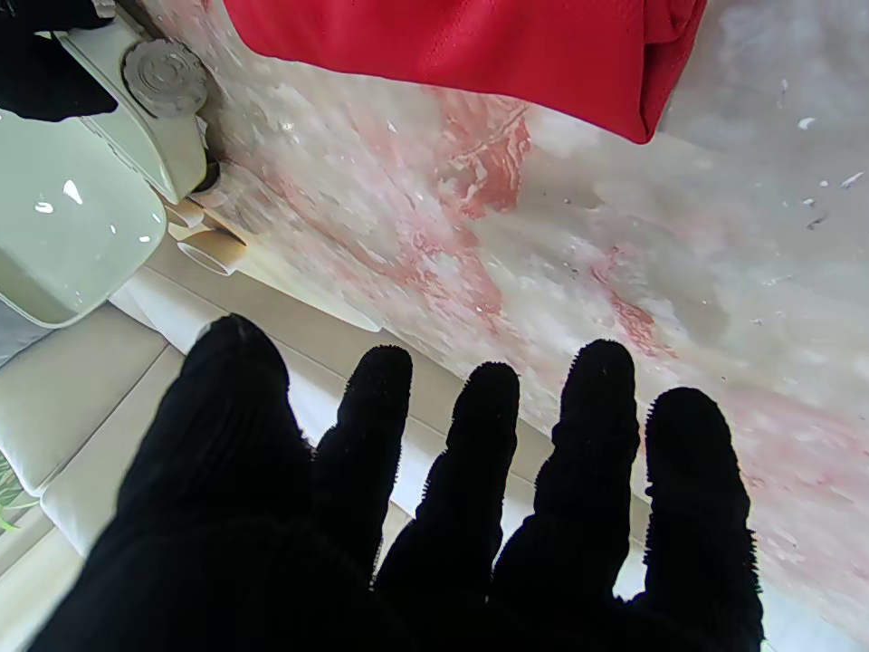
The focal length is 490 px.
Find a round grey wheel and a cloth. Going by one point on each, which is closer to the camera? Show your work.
Round grey wheel: at (165, 75), depth ≈ 37.1 cm
Cloth: at (587, 57), depth ≈ 13.7 cm
Depths: 13.7 < 37.1
Answer: cloth
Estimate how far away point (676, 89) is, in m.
0.150
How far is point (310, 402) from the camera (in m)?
0.548
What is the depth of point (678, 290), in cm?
20.9
